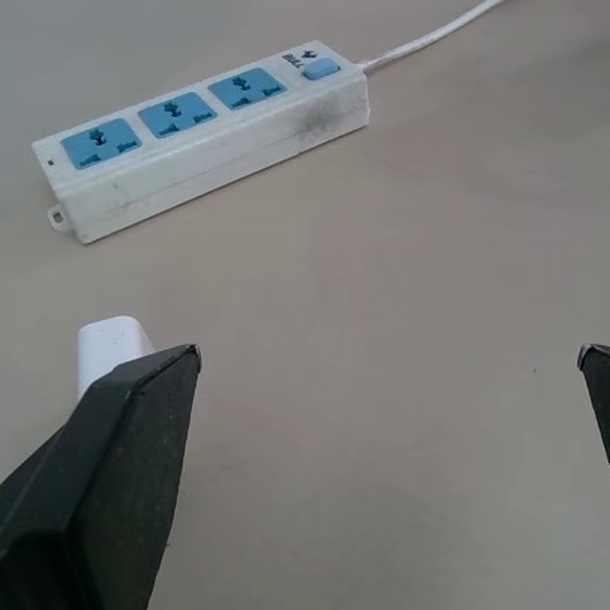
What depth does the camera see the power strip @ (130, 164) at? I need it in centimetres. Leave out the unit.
26.7
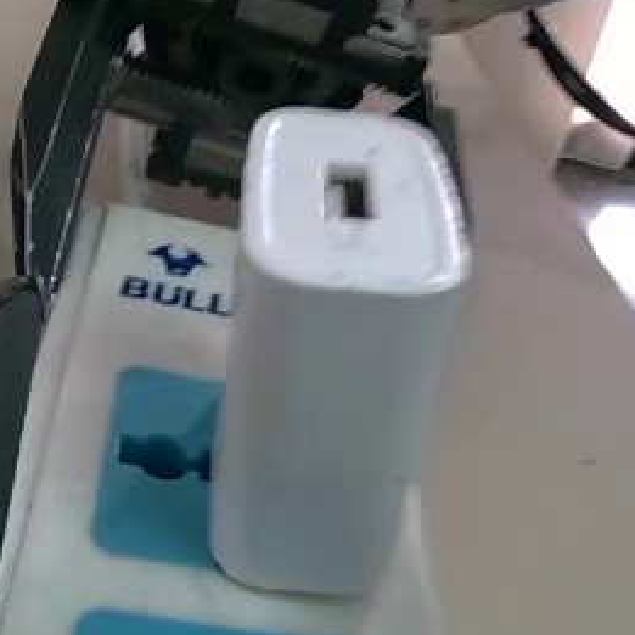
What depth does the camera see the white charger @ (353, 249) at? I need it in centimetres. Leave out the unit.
10.5
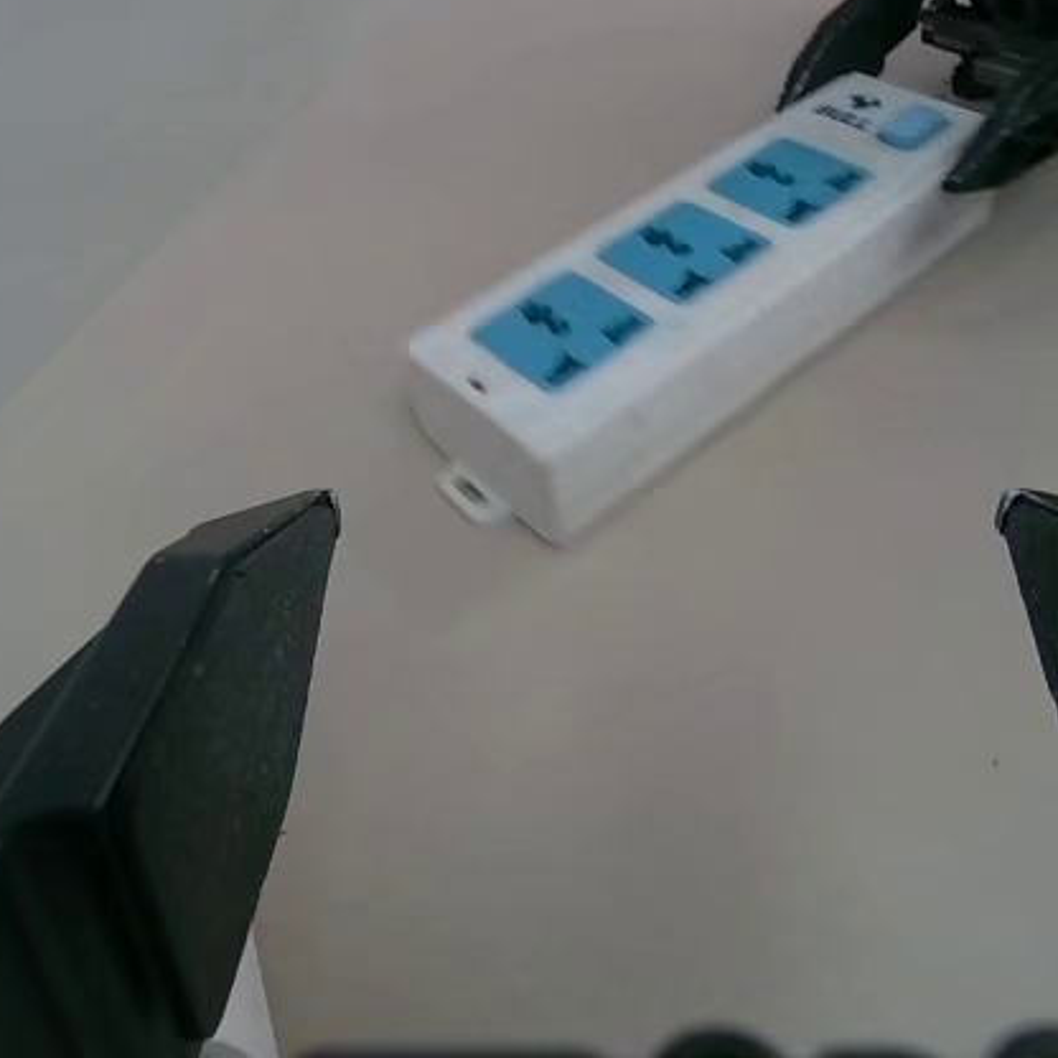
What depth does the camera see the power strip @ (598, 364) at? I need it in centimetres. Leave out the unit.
24.5
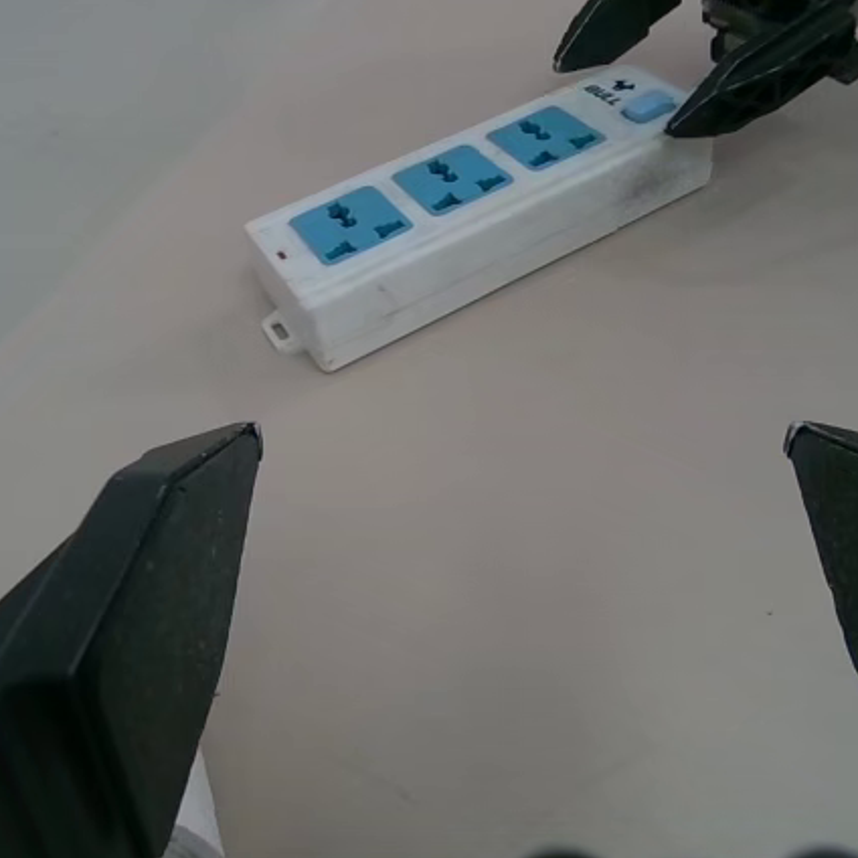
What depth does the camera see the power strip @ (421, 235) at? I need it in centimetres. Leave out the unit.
26.7
